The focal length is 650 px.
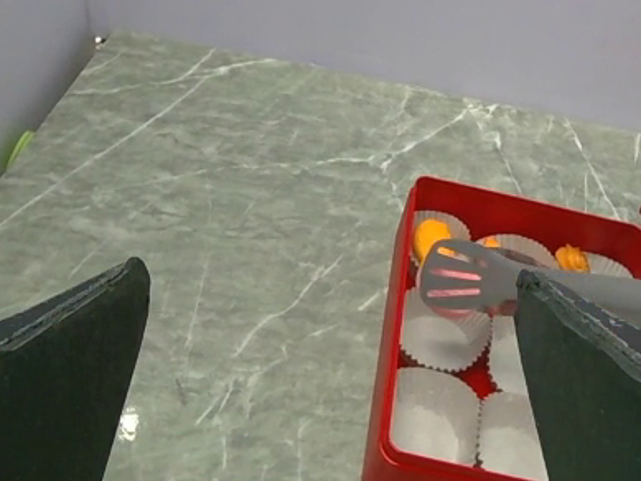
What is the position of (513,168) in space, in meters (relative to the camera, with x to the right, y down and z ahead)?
(0.200, -0.074, 0.654)

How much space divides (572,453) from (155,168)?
0.515 meters

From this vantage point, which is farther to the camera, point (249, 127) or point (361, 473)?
point (249, 127)

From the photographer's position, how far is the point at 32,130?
24.87 inches

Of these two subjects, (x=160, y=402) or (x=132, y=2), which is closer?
(x=160, y=402)

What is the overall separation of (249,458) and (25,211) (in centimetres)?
27.3

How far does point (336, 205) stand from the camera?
1.907 feet

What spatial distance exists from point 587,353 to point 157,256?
17.43 inches

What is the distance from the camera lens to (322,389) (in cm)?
45.1

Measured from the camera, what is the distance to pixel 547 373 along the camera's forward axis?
12.6 cm

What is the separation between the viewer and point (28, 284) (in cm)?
47.8

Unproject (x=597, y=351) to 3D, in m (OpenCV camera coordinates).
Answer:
(0.043, 0.017, 0.099)

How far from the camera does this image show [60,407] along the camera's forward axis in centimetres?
11.0

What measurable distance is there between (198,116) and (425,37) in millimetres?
264

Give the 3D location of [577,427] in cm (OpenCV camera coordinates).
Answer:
(4.4, 3.2, 10.9)

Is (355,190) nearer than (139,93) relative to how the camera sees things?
Yes

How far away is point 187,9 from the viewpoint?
2.329 feet

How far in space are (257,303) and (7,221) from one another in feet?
0.684

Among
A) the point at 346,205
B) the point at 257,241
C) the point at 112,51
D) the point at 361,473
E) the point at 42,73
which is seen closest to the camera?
the point at 361,473

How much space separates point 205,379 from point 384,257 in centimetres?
18.3

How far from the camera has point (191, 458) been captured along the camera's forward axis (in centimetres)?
40.6

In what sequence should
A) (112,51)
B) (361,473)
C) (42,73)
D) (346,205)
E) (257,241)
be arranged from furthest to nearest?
(112,51), (42,73), (346,205), (257,241), (361,473)

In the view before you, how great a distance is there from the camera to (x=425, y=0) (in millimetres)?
669
